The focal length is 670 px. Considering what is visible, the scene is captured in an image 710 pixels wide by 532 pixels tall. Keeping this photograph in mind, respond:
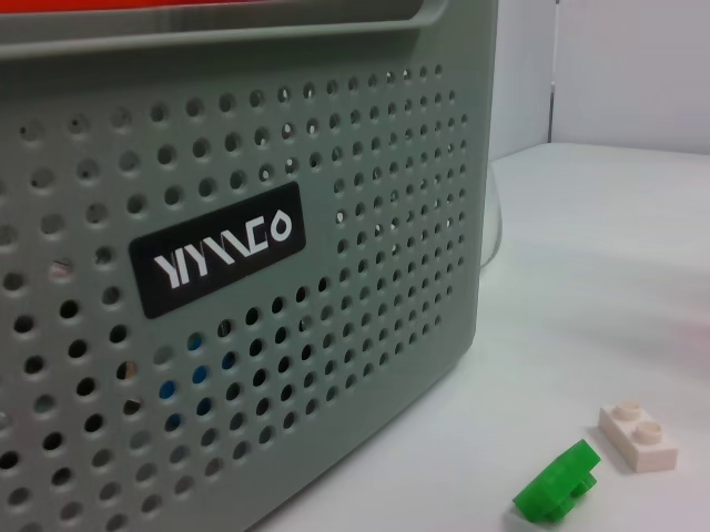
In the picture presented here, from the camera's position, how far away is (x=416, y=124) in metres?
0.246

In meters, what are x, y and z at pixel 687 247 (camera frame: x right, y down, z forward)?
(0.236, -0.016, 0.475)

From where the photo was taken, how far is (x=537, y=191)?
2.098 feet

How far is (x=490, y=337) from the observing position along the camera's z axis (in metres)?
0.359

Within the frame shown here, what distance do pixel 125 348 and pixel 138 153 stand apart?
0.048m

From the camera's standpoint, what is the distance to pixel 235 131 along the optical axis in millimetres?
181

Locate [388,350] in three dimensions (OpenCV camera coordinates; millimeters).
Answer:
(16, 31, 258)

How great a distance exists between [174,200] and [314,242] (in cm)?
5.4

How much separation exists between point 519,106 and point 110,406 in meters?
0.715

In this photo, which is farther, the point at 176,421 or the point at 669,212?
the point at 669,212

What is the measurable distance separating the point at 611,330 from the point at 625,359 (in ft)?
0.104

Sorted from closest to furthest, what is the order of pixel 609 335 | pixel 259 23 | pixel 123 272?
pixel 123 272
pixel 609 335
pixel 259 23

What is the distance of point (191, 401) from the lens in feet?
0.616

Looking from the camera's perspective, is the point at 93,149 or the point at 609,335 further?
the point at 609,335

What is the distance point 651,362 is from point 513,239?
0.196 metres

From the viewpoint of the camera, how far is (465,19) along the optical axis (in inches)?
10.05

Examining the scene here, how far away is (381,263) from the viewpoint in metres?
0.244

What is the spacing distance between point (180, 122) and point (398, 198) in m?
0.099

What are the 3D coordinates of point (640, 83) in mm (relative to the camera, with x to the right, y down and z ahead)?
(333, -213, 778)

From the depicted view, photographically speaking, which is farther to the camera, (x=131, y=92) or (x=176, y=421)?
(x=176, y=421)

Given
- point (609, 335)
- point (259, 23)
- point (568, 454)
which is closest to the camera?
point (568, 454)

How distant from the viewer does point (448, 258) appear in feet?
0.933

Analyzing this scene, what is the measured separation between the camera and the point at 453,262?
289mm
